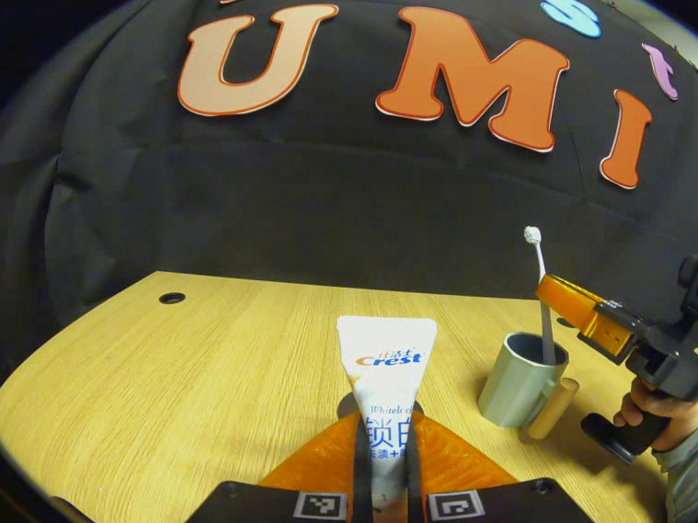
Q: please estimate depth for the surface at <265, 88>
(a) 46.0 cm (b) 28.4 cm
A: a
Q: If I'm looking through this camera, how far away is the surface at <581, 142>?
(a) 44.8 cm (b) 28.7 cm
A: a
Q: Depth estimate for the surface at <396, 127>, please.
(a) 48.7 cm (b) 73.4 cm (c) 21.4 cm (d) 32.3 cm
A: a
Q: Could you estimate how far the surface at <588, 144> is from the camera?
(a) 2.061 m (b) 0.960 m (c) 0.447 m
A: c
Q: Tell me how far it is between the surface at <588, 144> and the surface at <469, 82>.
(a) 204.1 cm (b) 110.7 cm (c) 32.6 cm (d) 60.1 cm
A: c
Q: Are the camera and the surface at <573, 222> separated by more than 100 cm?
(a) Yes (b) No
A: b
